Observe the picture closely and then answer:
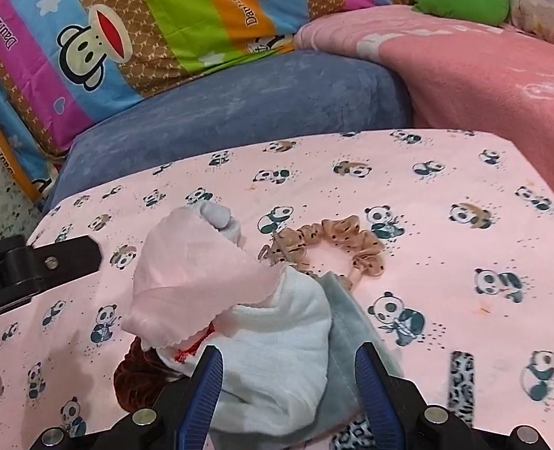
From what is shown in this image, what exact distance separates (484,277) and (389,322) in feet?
0.236

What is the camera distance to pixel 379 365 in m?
0.095

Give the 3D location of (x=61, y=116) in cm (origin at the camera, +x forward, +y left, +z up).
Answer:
(66.5, 54.4, 29.9)

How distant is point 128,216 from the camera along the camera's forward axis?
330 mm

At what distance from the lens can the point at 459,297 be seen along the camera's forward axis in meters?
0.168

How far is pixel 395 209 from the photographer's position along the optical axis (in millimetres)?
237

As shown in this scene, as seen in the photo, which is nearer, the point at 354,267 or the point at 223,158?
the point at 354,267

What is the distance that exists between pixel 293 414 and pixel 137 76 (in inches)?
32.85

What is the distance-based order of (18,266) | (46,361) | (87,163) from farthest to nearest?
1. (87,163)
2. (46,361)
3. (18,266)

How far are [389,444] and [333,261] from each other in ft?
0.486

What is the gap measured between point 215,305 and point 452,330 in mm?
127

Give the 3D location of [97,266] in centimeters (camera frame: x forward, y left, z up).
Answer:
(13.9, 8.7, -1.7)

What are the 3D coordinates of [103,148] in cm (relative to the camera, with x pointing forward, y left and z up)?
(53.8, 32.2, 15.3)

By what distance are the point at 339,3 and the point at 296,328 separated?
975 mm

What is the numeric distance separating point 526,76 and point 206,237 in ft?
1.525

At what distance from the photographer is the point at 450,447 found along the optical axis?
5.5 centimetres

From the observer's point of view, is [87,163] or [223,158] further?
[87,163]

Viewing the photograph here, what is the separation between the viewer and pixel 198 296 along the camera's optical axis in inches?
6.01

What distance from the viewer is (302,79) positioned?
1.953 ft

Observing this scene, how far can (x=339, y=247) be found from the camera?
0.722 ft

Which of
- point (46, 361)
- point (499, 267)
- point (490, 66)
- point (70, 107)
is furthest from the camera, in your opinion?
point (70, 107)

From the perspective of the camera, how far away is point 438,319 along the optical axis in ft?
0.532

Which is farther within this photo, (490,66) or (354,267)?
(490,66)
